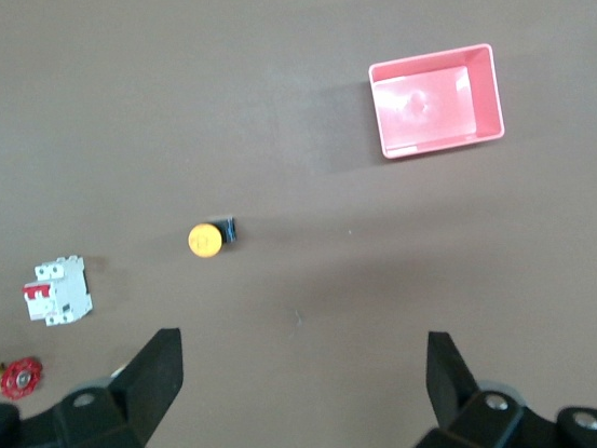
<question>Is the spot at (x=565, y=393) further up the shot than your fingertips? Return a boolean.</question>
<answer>False.</answer>
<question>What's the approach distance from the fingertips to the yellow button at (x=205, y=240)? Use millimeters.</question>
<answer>About 318 mm, forward only.</answer>
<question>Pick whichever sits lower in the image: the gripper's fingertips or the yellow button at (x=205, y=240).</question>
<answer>The gripper's fingertips are lower in the image.</answer>
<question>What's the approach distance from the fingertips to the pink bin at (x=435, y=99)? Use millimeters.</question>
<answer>About 402 mm, forward only.</answer>
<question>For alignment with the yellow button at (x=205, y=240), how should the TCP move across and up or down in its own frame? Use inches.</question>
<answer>Move the gripper 5.4 in to the left and 1.4 in down.</answer>
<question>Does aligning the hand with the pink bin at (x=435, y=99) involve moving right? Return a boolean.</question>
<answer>true</answer>
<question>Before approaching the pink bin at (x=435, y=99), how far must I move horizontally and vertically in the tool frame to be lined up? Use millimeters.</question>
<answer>The sideways and vertical offset from the gripper's axis to the pink bin at (x=435, y=99) is 145 mm to the right and 133 mm up.</answer>
